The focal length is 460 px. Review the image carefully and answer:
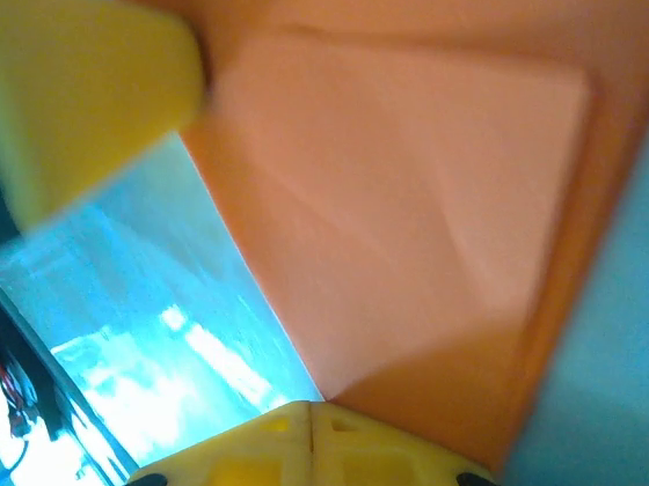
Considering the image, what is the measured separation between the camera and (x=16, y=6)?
5.3 cm

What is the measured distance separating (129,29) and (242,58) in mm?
18

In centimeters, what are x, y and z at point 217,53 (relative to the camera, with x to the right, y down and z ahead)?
(-1.9, -3.3, 7.9)

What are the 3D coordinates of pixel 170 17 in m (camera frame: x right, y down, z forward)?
(-0.025, -0.036, 0.073)

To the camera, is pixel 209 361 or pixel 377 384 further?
pixel 209 361

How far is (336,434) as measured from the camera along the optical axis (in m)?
0.075

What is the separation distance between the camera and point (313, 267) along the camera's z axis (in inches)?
3.17

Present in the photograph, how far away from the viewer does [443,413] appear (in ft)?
0.234

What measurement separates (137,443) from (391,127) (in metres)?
0.186

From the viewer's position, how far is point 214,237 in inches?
3.89

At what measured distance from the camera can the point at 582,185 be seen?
49 millimetres

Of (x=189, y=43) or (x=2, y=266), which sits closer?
(x=189, y=43)

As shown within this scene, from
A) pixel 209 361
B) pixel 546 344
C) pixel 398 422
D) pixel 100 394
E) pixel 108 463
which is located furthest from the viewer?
pixel 108 463

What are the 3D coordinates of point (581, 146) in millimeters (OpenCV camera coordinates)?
(26, -10, 48)

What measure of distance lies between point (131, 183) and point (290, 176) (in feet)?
0.194

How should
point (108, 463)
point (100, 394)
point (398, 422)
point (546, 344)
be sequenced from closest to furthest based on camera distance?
point (546, 344) < point (398, 422) < point (100, 394) < point (108, 463)

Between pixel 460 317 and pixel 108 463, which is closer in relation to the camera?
pixel 460 317

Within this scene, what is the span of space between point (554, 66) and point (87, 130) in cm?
5.9

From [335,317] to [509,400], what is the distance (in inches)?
1.22

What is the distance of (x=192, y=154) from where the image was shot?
94 millimetres

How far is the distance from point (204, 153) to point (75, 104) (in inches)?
1.24

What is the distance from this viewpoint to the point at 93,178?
0.066 m

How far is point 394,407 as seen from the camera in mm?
78
